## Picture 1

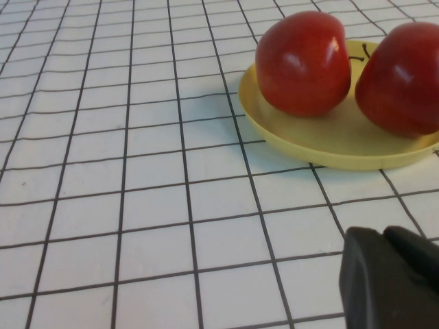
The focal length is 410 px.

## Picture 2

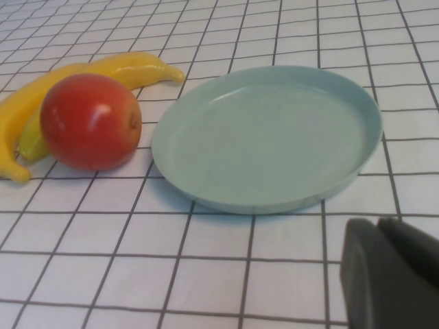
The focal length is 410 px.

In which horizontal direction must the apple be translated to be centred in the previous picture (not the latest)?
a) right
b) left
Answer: b
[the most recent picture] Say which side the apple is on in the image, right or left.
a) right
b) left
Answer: b
